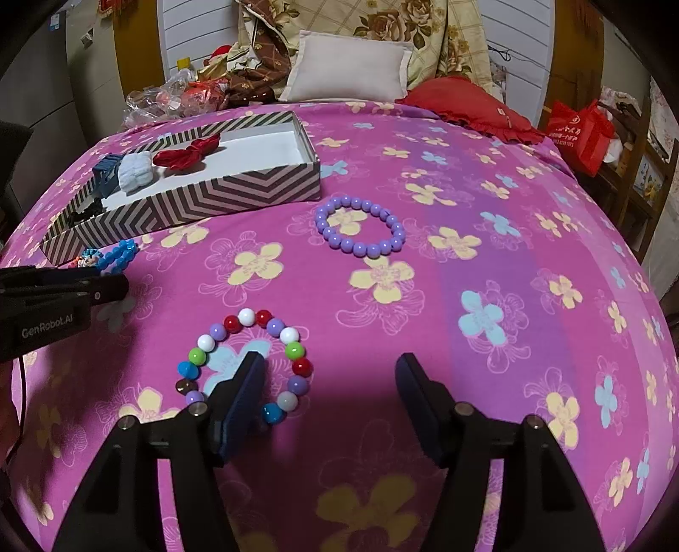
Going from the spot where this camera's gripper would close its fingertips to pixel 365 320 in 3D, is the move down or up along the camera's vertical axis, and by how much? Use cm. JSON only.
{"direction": "up", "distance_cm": 2.0}

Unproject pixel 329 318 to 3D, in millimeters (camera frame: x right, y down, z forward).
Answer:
(1, 15, 142)

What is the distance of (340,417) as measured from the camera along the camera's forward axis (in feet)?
0.357

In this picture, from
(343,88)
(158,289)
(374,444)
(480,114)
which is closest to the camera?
(374,444)

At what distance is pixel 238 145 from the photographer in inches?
12.41

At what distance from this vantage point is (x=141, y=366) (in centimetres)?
12.0

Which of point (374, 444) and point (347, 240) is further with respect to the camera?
point (347, 240)

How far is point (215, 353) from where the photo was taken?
128 mm

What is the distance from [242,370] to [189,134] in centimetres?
38.6

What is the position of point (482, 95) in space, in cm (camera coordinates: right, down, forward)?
(40.8, -51.3, 44.6)

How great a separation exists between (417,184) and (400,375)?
0.206 m

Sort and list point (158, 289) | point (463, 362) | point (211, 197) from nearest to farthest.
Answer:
point (463, 362)
point (158, 289)
point (211, 197)

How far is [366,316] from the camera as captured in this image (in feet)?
0.469

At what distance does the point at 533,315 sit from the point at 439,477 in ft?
0.415

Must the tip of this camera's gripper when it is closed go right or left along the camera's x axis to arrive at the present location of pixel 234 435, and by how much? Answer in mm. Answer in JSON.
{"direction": "left", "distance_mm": 32}

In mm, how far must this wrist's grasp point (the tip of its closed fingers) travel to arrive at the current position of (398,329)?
42

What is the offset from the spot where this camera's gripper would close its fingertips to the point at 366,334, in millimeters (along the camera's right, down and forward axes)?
(20, -13, 7)

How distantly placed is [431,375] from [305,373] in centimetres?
6.4

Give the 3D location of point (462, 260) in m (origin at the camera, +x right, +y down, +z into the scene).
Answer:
(0.099, -0.022, 0.171)

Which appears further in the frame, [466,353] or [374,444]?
[466,353]

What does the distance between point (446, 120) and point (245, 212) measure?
1.736ft

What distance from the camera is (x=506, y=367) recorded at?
0.389ft

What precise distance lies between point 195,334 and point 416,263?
14.7cm

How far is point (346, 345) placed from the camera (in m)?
0.132

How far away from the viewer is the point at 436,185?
0.794 feet

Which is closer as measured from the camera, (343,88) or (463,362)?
(463,362)

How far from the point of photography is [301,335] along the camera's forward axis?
136mm
